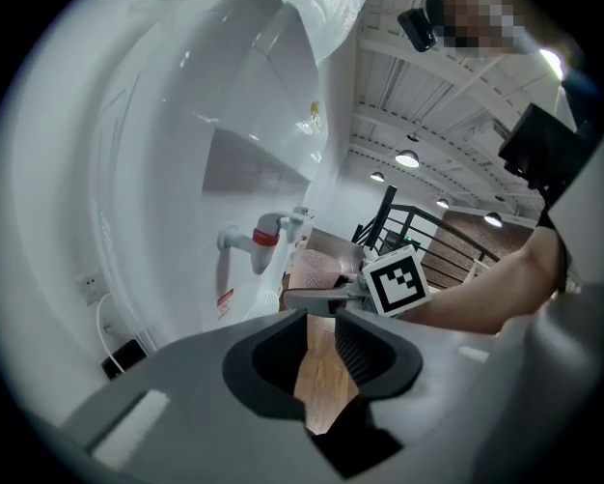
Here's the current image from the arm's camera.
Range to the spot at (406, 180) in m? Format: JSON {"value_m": 4.51}
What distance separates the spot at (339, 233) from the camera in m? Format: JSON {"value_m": 5.17}
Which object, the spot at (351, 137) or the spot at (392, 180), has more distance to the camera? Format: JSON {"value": "spot at (392, 180)"}
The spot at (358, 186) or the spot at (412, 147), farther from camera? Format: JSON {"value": "spot at (358, 186)"}
